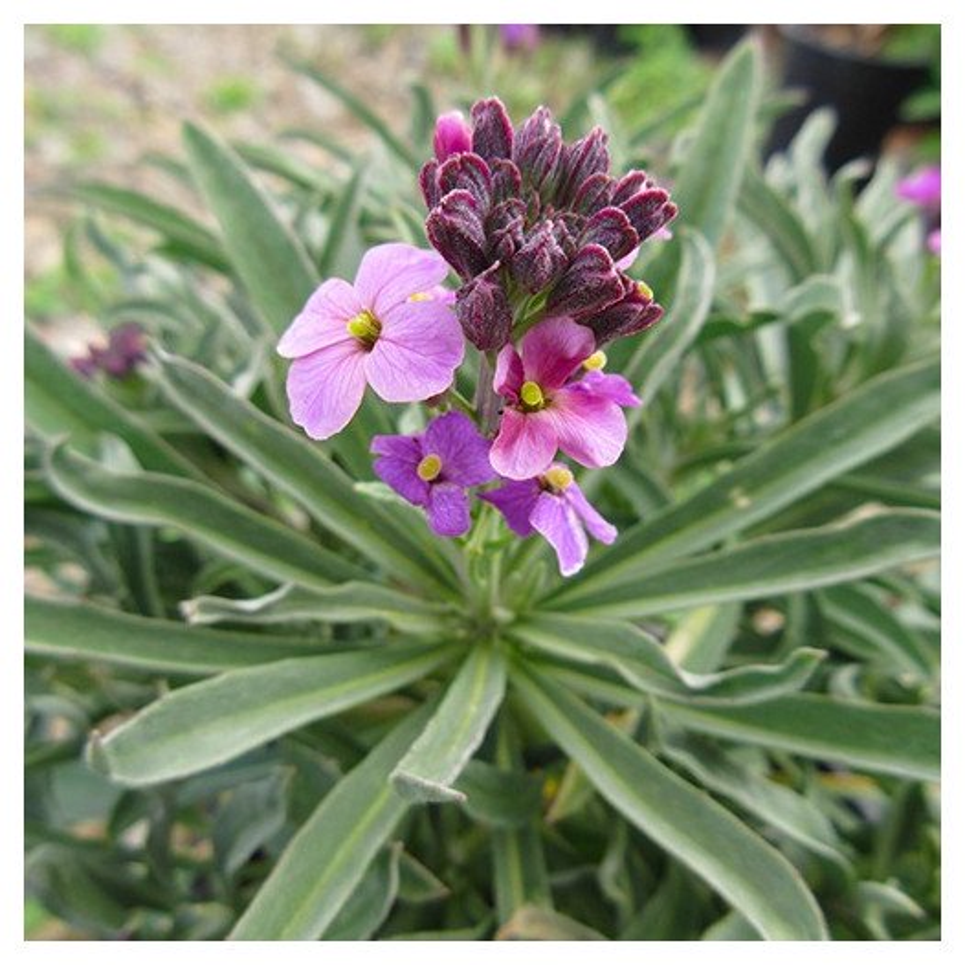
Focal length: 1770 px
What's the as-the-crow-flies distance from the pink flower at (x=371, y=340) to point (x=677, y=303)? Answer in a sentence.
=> From the pink flower at (x=371, y=340) to point (x=677, y=303) it is 6.5 centimeters.
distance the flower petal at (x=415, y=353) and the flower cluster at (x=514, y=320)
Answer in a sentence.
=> A straight line from the flower petal at (x=415, y=353) to the flower cluster at (x=514, y=320) would be 1.3 centimeters long.
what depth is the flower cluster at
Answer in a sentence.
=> The flower cluster lies at roughly 19.2 centimeters from the camera.
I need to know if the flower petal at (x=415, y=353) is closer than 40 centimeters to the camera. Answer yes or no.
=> Yes.
